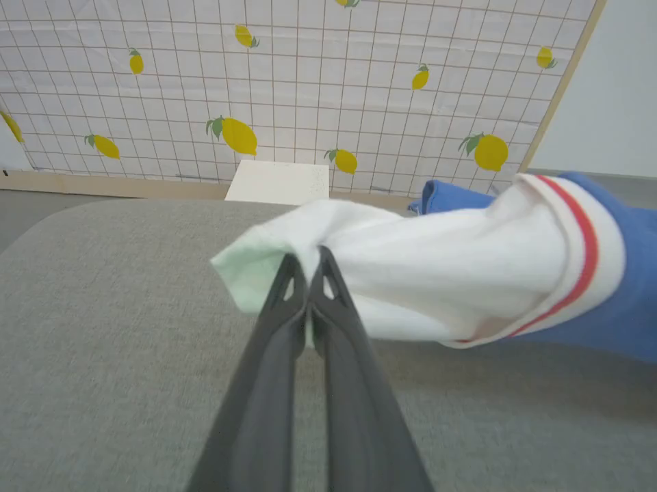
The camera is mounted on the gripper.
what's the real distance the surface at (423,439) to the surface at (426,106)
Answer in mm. Close to 660 mm.
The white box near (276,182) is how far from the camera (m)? 0.707 m or so.
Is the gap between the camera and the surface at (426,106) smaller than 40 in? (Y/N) Y
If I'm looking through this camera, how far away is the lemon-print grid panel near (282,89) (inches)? The lemon-print grid panel near (282,89) sits about 25.8 in away.
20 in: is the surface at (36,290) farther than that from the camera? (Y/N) N
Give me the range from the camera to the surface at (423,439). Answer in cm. About 16.6 cm.
